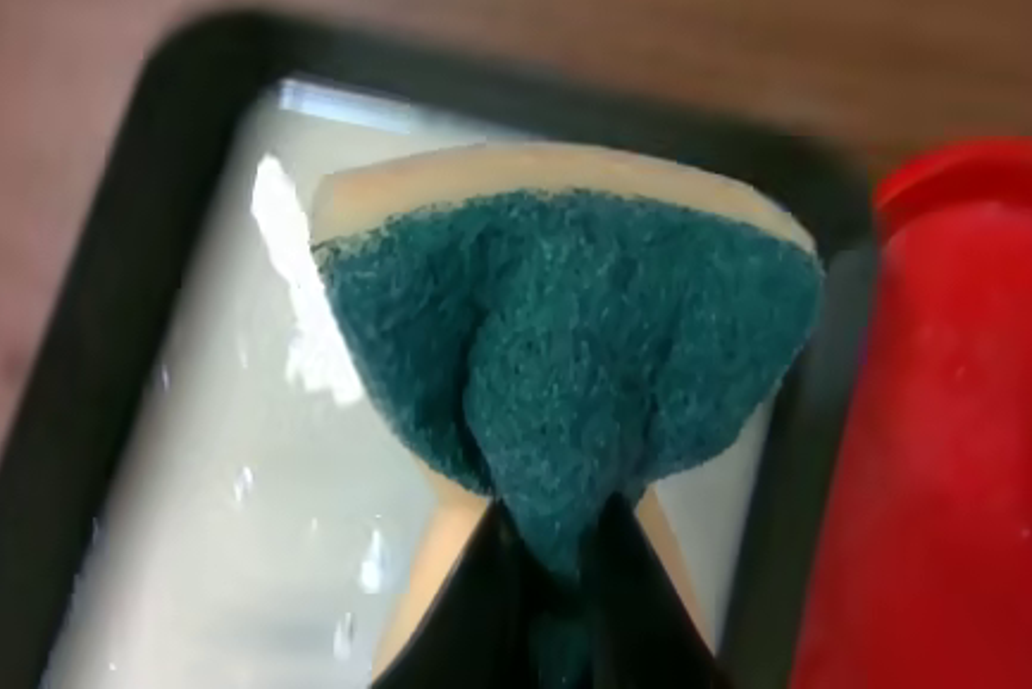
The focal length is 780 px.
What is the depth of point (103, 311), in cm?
20.0
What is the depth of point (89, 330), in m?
0.20
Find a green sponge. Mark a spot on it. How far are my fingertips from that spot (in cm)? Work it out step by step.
Where the fingertips would meet: pixel (556, 536), depth ≈ 9.5 cm
Green sponge: pixel (575, 320), depth ≈ 7.8 cm
Forward = object depth - fingertip depth = 7.8 - 9.5 = -1.7 cm
Right of the fingertips ≈ 0.2 cm
Down from the fingertips ≈ -2.8 cm
Distance = √(forward² + right² + down²) = √((-1.7)² + 0.2² + (-2.8)²) = 3.3 cm
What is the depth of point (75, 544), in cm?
20.7
